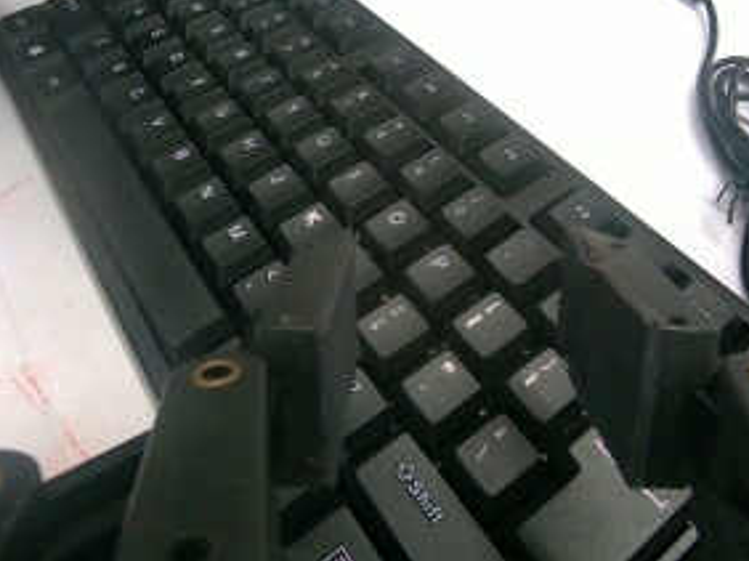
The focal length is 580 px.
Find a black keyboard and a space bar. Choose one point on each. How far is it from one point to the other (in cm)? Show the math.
Black keyboard: pixel (245, 123), depth ≈ 18.5 cm
Space bar: pixel (192, 328), depth ≈ 14.3 cm
Difference across the image ≈ 5.9 cm
Depth difference = 18.5 − 14.3 = 4.2 cm
Distance = √(difference across the image² + depth difference²) = √(5.9² + 4.2²) = 7.2 cm
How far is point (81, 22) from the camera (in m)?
0.226
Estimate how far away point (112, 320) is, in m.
0.167
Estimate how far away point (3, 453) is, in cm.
6.1
